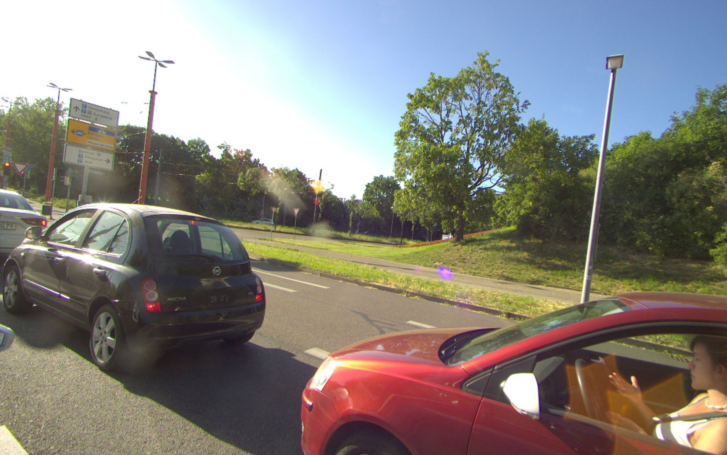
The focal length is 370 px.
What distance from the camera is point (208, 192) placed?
72050 millimetres

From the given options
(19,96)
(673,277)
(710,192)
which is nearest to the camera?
(673,277)

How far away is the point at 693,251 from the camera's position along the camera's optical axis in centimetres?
1611

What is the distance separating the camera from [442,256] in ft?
73.5

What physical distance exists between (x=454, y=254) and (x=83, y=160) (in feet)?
69.0

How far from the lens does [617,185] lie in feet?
61.6

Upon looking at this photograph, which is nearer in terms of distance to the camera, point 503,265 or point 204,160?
point 503,265

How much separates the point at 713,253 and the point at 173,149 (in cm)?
7026

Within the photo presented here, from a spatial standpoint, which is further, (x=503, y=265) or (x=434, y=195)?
(x=434, y=195)

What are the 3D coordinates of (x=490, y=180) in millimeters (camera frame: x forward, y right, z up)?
(25804, 8641, 3817)

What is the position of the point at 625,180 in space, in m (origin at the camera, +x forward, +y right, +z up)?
(19.06, 13.28, 2.79)

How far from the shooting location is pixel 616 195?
19158 mm

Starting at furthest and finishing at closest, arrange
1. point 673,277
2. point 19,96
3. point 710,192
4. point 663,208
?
1. point 19,96
2. point 663,208
3. point 710,192
4. point 673,277

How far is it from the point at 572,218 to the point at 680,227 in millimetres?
4387

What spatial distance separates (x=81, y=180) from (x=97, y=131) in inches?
2015

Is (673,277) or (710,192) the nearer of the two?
(673,277)

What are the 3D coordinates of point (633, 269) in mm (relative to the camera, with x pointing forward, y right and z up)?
(16026, 11503, -1305)

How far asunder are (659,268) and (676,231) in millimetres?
2315

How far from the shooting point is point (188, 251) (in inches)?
168

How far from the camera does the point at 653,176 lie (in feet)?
61.5

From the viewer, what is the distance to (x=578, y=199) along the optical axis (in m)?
19.8

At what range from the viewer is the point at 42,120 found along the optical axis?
66956mm

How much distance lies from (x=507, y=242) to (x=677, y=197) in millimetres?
7982
